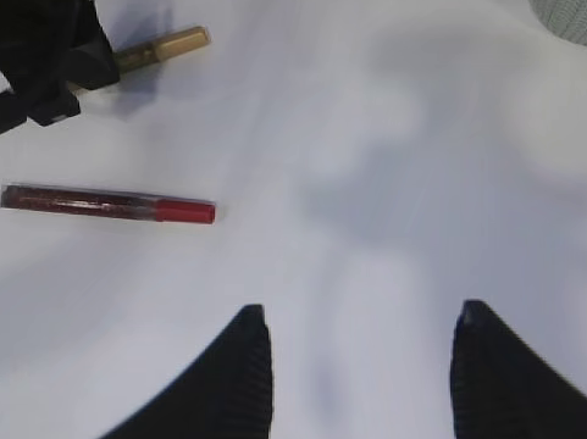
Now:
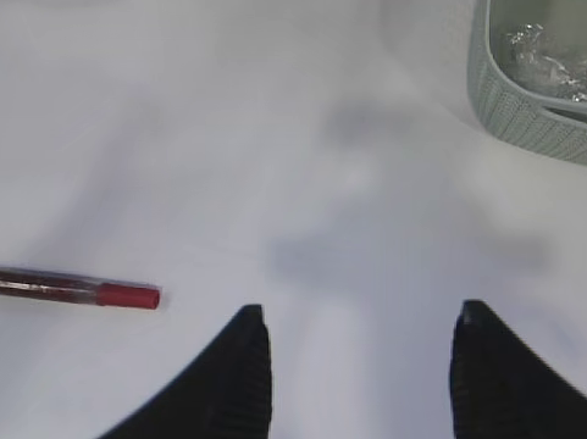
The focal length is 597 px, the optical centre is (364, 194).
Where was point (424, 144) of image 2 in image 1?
[478, 46]
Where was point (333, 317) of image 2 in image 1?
[388, 228]
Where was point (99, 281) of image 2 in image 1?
[157, 197]
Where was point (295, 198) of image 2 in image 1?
[345, 109]
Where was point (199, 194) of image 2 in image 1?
[247, 109]
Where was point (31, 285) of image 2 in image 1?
[90, 203]
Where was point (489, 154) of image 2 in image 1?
[550, 54]
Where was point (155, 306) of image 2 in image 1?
[211, 221]
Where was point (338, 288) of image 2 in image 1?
[391, 199]
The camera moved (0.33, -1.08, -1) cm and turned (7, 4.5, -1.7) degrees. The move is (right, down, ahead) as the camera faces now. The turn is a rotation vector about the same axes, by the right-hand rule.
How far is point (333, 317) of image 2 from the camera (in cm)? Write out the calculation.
Same point in image 1: (388, 228)
Lens distortion: small
With the camera's turn undone = (388, 228) rotated by (-7, -4.5, 1.7) degrees = (339, 302)
Shift in y = 302 - 317 = -15 px
Pixels from centre = 302 - 194 = 108 px
Depth = (focal length · move down - pixels from centre · move ahead) / shift = (597 · (-1.08) - 108 · (-1)) / (-15) = (-644.76 - (-108)) / (-15) = -536.76 / (-15) = 35.8 cm
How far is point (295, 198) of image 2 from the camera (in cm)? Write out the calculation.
Same point in image 1: (345, 109)
Lens distortion: small
With the camera's turn undone = (345, 109) rotated by (-7, -4.5, 1.7) degrees = (300, 181)
Shift in y = 181 - 198 = -17 px
Pixels from centre = 181 - 194 = -13 px
Depth = (focal length · move down - pixels from centre · move ahead) / shift = (597 · (-1.08) - (-13) · (-1)) / (-17) = (-644.76 - 13) / (-17) = -657.76 / (-17) = 38.7 cm
